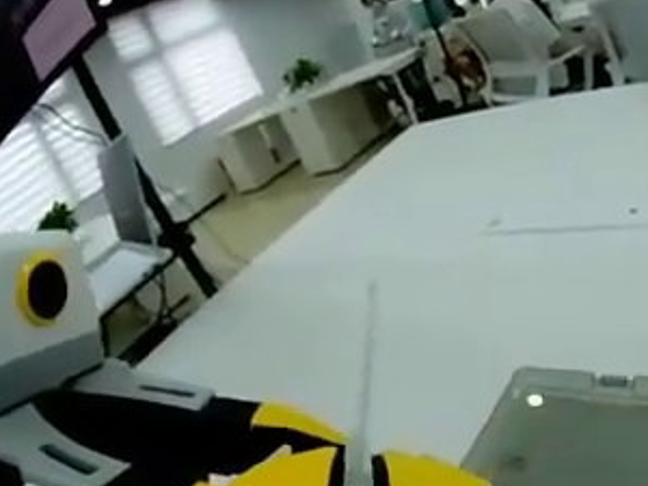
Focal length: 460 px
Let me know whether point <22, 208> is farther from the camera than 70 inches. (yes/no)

yes

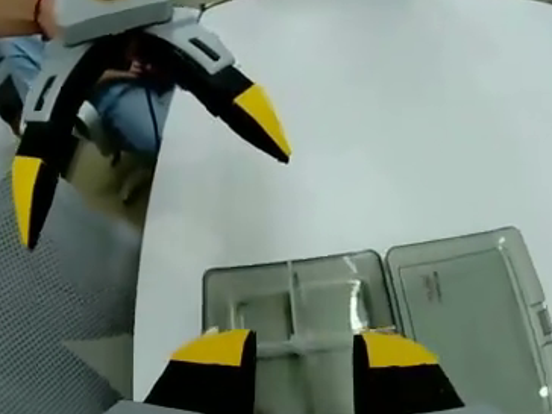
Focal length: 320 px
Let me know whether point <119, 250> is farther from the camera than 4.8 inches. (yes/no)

yes

